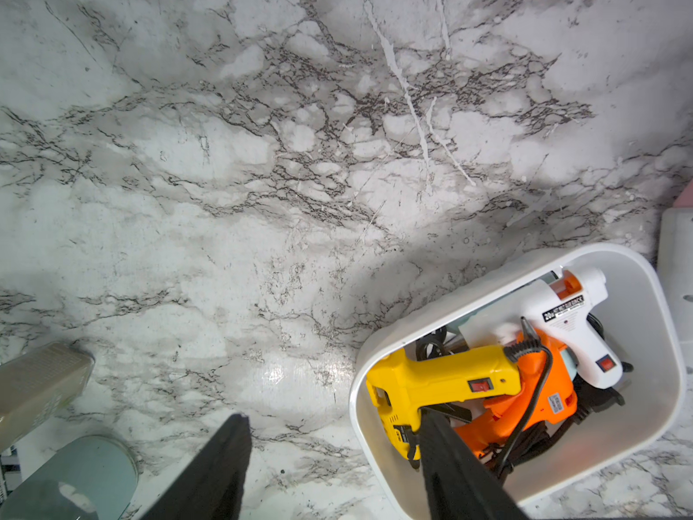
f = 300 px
If the hand keeps moving straight where it points, how far until the fingertips are level with the brown bottle at pixel (13, 393)? Report lengths in mm. Roughly is fine.
=> 88 millimetres.
Right or left: which way to slide the gripper toward the brown bottle at pixel (13, 393)?
=> Left.
How much approach distance remains between the fingertips and the white storage box at pixel (353, 399)? Report lengths in mm. Roughly is fine.
=> 91 millimetres.
What's the horizontal offset of the white storage box at pixel (353, 399) from the tool tip in this view? Report lengths in mm. Roughly is fine.
=> 16 millimetres to the right.
